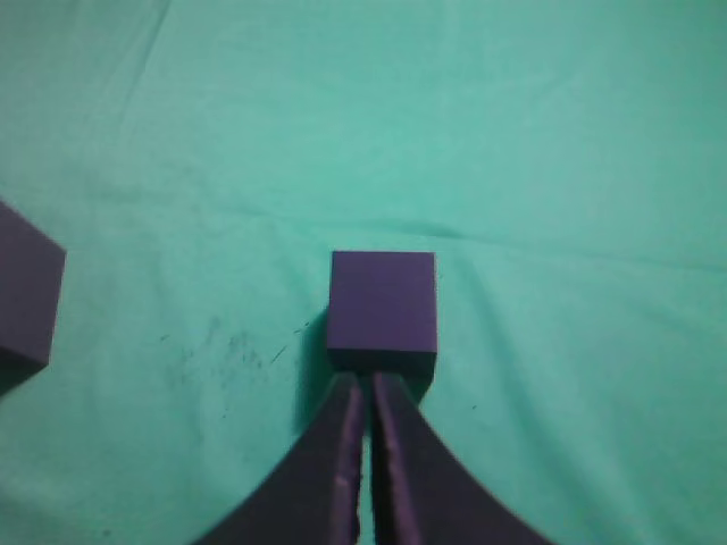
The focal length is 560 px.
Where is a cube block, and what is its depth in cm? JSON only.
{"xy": [383, 301], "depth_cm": 27.8}
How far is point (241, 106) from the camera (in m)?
0.416
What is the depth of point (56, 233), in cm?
37.5
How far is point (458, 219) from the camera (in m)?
0.358
